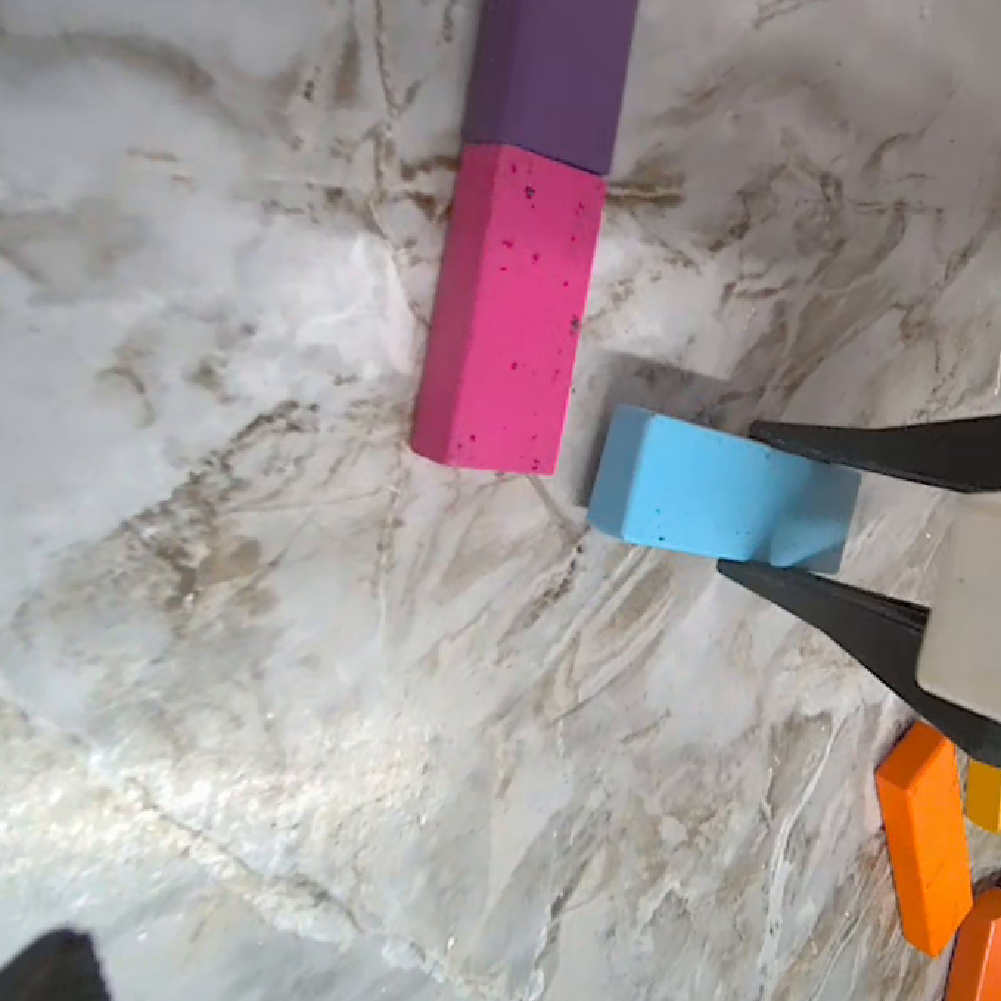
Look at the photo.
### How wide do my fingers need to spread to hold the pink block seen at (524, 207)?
about 0.031 meters

